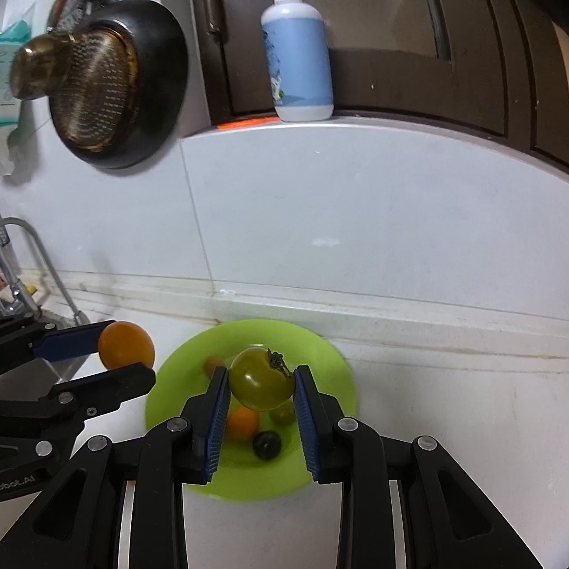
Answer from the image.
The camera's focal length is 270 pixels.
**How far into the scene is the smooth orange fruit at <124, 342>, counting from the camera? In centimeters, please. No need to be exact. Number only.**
13

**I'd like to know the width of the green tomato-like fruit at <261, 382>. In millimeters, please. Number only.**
25

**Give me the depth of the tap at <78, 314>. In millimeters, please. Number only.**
362

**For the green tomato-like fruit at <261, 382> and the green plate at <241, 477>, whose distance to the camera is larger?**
green plate

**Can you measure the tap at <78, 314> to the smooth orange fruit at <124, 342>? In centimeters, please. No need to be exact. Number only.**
32

